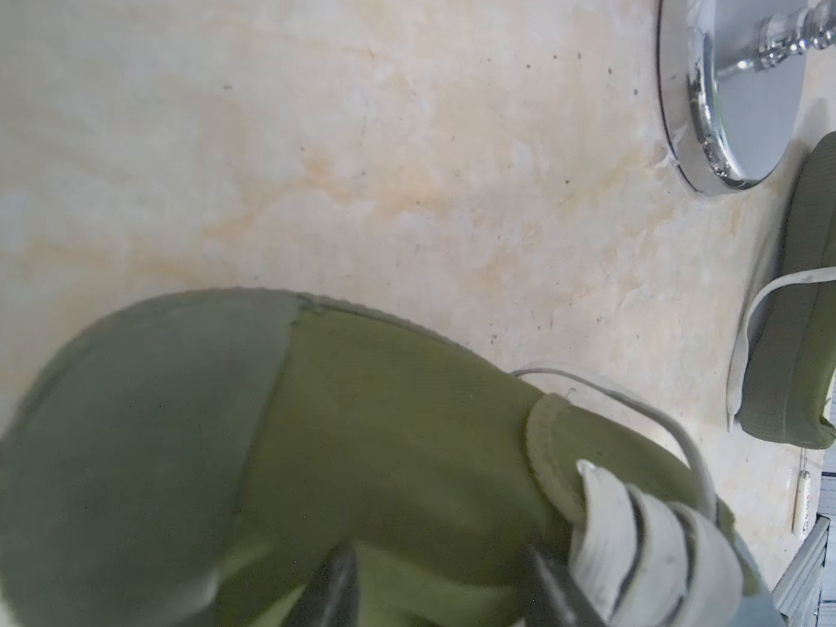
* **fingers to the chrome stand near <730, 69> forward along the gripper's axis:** 18.2 cm
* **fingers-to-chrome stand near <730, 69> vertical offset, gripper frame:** up 10.3 cm
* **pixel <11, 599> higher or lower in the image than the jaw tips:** lower
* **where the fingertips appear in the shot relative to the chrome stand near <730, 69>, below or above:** below
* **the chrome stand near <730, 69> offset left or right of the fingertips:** right 15.8 cm
